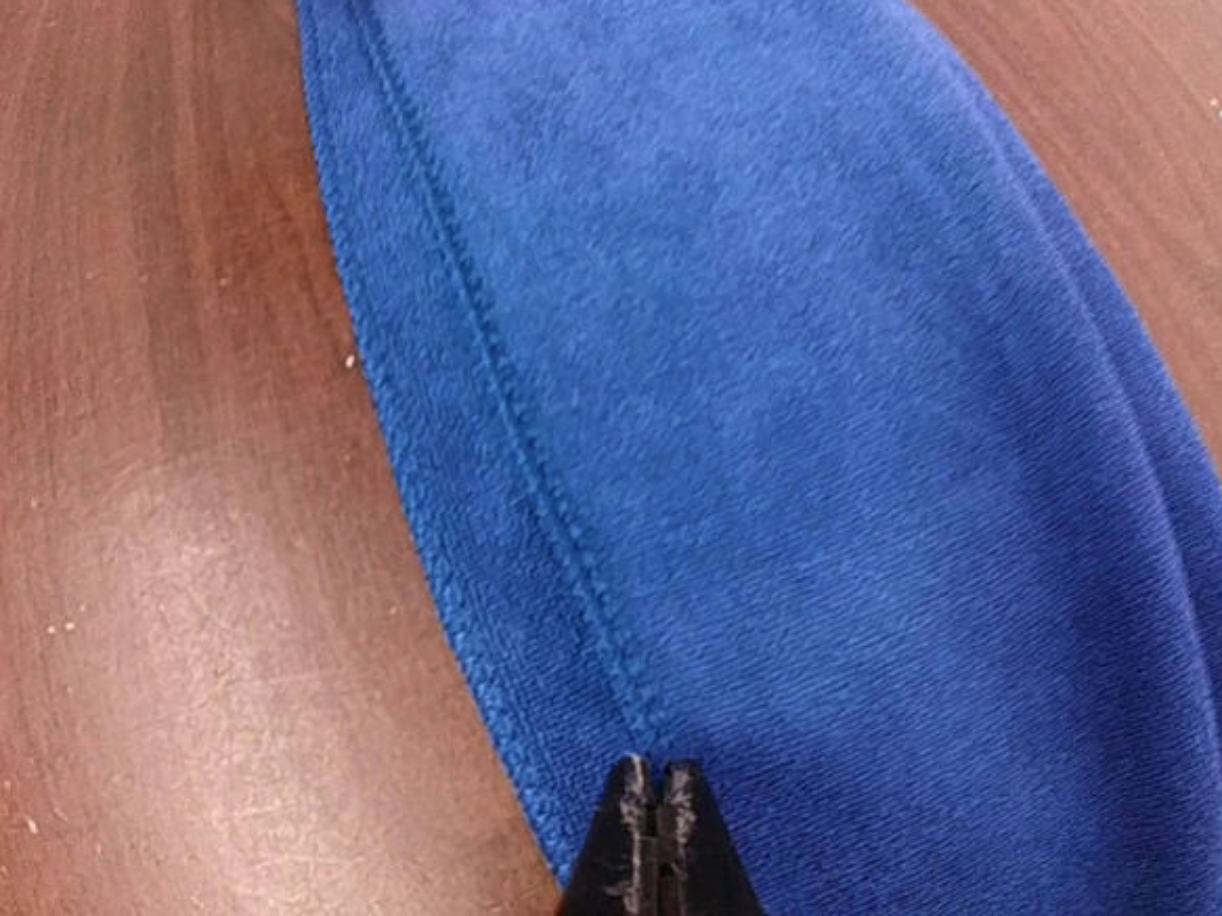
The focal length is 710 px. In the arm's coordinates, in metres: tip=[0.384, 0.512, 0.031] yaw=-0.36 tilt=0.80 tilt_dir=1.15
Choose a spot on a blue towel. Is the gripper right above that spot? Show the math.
Blue towel: at (801, 466)
Where the gripper would land: (656, 783)
Offset right in the picture ≈ 0.024 m
Offset up in the picture ≈ 0.050 m
Picture right, in the arm's axes = (cos(yaw), sin(yaw)) = (cos(-0.36), sin(-0.36)) = (0.936, -0.352)
Picture up, in the arm's axes = (-sin(yaw), cos(yaw)) = (0.352, 0.936)
Move = offset right × picture right + offset up × picture up = 0.024 × (0.936, -0.352) + 0.050 × (0.352, 0.936) = (0.040, 0.038) m
Goal = tip + move = (0.384, 0.512) + (0.040, 0.038) = (0.424, 0.550) m
Length of the move = √(0.040² + 0.038²) = 0.055 m
Lined up (within 0.02 m)? 0.055 ≥ 0.02, so no
